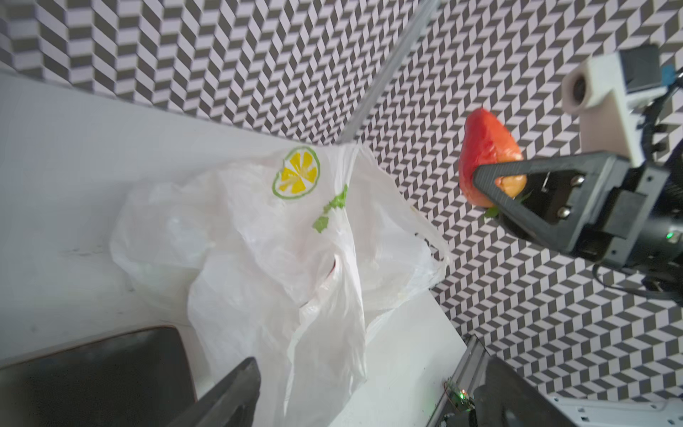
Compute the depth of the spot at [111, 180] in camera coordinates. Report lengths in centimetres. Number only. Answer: 32.2
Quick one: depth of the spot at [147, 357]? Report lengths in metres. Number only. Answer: 0.232
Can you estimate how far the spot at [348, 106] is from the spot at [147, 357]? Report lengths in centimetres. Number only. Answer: 71.6
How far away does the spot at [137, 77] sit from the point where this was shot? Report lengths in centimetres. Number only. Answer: 41.1
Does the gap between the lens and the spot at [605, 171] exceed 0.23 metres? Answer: no
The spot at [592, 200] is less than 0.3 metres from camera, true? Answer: yes
